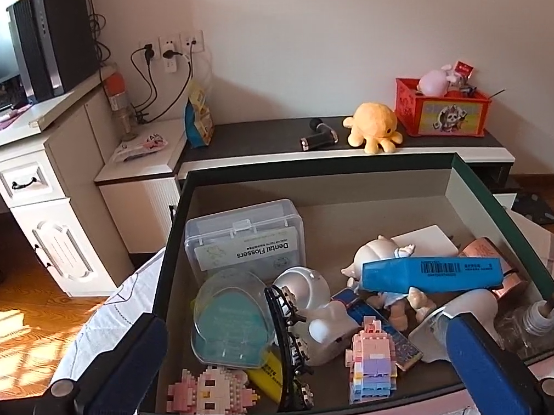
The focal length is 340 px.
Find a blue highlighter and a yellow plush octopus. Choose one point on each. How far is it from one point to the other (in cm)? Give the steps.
Blue highlighter: pixel (430, 273), depth ~ 21.3 cm
Yellow plush octopus: pixel (373, 126), depth ~ 104.4 cm
Gap across the image ~ 35.9 cm
Depth gap = 104.4 - 21.3 = 83.1 cm
Total distance = sqrt(gap across the image**2 + depth gap**2) = sqrt(35.9**2 + 83.1**2) = 90.5 cm
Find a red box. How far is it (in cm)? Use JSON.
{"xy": [444, 113], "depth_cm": 111.0}
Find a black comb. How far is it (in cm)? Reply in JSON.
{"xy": [287, 346], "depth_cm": 18.3}
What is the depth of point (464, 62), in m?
1.188
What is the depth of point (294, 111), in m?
1.289
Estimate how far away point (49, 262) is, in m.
0.970
